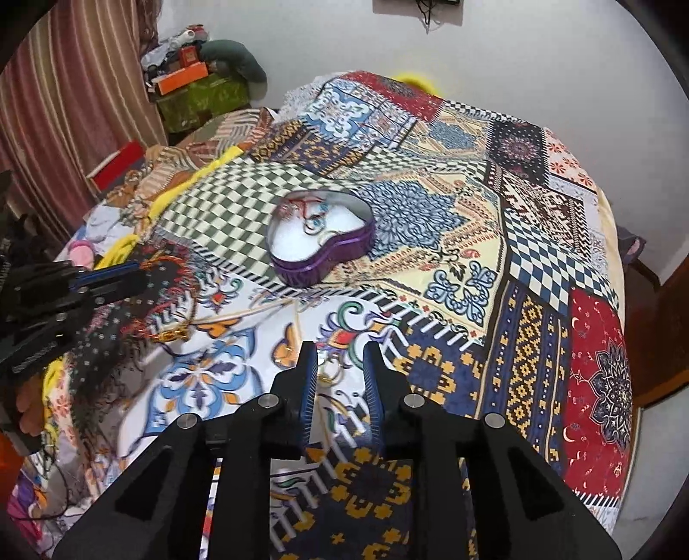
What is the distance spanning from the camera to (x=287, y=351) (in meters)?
0.164

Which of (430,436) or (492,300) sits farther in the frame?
(492,300)

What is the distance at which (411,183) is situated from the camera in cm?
30.6

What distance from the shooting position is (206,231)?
28.4 cm

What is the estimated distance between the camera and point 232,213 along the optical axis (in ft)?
0.996

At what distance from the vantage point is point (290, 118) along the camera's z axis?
48.2cm

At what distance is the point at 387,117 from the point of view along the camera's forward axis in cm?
47.4

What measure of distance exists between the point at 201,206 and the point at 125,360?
8.46 inches

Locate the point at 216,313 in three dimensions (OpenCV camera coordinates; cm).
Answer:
(-10.7, 2.6, 22.2)

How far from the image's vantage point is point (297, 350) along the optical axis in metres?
0.164

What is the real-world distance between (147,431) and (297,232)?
0.209 m

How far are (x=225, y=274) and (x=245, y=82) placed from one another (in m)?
1.697

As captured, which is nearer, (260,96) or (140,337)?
(140,337)

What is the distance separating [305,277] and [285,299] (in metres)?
0.026

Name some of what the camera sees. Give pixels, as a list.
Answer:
- ring (329, 374)

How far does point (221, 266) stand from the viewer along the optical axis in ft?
0.858

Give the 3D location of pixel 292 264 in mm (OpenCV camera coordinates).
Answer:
(-35, -16, 213)

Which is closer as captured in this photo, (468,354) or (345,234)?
(468,354)
